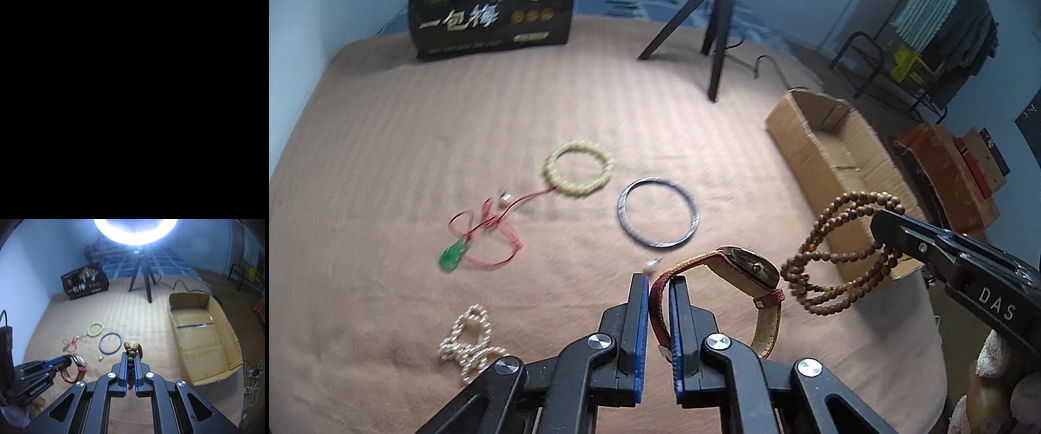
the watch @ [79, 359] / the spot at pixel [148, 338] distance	18.6 centimetres
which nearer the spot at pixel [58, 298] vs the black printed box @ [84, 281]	The black printed box @ [84, 281]
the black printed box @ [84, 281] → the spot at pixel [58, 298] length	28.6 centimetres
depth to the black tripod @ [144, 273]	31.9 centimetres
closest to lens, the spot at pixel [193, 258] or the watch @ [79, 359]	The watch @ [79, 359]
